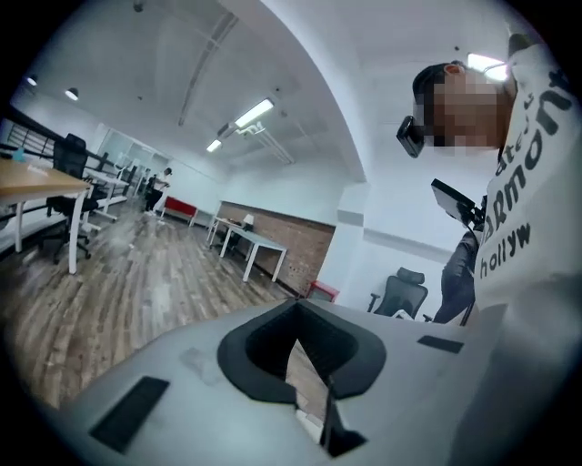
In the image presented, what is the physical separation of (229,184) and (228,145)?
1.722 meters

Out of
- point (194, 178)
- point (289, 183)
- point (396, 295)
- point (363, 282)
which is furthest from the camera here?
point (194, 178)

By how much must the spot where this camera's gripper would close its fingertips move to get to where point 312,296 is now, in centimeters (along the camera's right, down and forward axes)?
(22.8, 77.6, 158.2)

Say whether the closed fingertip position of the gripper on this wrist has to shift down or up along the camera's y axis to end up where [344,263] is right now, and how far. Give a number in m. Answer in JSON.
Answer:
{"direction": "down", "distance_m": 0.398}

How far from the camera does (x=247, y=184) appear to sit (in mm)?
4392

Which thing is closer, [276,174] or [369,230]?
[369,230]

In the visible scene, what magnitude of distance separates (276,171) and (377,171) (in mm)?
2575

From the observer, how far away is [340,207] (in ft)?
6.578

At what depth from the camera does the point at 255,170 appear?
4.385 m

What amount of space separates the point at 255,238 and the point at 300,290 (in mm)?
1238

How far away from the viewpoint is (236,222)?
3.993m

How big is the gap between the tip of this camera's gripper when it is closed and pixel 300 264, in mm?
2508

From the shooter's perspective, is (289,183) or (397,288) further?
(289,183)

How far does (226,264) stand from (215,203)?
12.934ft

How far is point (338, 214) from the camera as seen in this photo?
2064 millimetres

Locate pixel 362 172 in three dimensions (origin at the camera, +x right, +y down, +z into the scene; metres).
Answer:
(0.934, -0.824, 1.693)

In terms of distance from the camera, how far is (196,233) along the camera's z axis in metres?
3.956

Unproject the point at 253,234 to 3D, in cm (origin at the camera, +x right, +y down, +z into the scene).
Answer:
(-92.7, 4.1, 305.3)

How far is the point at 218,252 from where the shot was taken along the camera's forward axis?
310.8 centimetres

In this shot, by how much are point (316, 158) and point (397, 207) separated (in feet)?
6.770

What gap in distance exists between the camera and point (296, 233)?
281.9 cm

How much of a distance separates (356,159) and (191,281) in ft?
8.458

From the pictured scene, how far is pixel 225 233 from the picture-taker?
11.279 ft

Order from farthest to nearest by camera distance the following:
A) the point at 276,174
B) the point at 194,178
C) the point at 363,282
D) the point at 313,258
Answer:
1. the point at 194,178
2. the point at 276,174
3. the point at 313,258
4. the point at 363,282

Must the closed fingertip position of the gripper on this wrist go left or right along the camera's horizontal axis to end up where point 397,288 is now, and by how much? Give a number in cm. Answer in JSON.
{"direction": "right", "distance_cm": 124.0}

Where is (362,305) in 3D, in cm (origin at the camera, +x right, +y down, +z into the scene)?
(96.2, 102.9, 170.1)

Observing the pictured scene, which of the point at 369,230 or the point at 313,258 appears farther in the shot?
the point at 313,258
